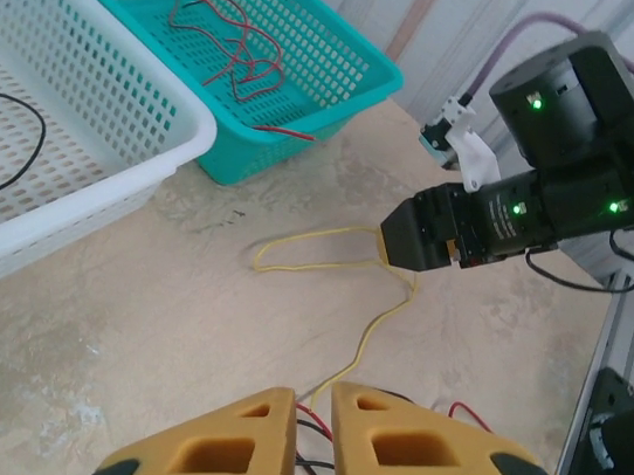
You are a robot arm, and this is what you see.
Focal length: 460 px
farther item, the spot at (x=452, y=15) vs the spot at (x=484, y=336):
The spot at (x=452, y=15).
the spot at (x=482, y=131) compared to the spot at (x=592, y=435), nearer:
The spot at (x=592, y=435).
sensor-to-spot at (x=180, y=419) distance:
0.314 meters.
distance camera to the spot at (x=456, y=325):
0.474 meters.
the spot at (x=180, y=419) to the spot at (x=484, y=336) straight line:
0.320 meters.
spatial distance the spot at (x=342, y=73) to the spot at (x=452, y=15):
0.231 meters.
